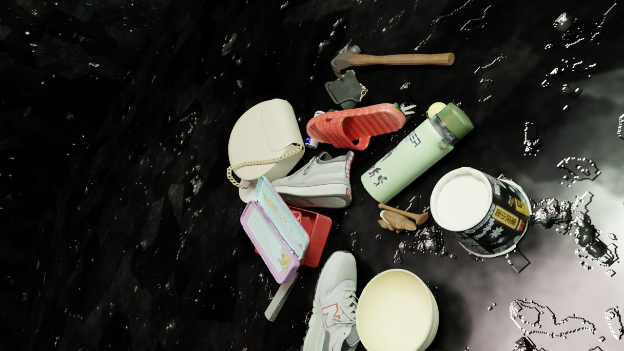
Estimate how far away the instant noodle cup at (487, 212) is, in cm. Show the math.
Opposite edges: (431, 212), (532, 212)
Real span across the view ≈ 16.4 cm
Apparent span = 532 − 431 = 101 px
Focal length ≈ 450 px
Distance from the camera = focal length × real span ÷ apparent span = 450 × 16.4 ÷ 101 = 73.1 cm
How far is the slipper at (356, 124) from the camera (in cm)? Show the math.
Opposite edges: (307, 134), (405, 119)
Real span across the view ≈ 22.3 cm
Apparent span = √((405 − 307)² + (134 − 119)²) = 99 px
Distance from the camera = focal length × real span ÷ apparent span = 450 × 22.3 ÷ 99 = 101.4 cm
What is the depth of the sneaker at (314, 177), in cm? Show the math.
Opposite edges: (271, 182), (350, 182)
Real span across the view ≈ 18.8 cm
Apparent span = 350 − 271 = 79 px
Distance from the camera = focal length × real span ÷ apparent span = 450 × 18.8 ÷ 79 = 107.1 cm
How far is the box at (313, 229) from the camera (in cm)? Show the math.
Opposite edges: (311, 210), (311, 267)
Real span across the view ≈ 13.3 cm
Apparent span = 267 − 210 = 57 px
Distance from the camera = focal length × real span ÷ apparent span = 450 × 13.3 ÷ 57 = 105.0 cm
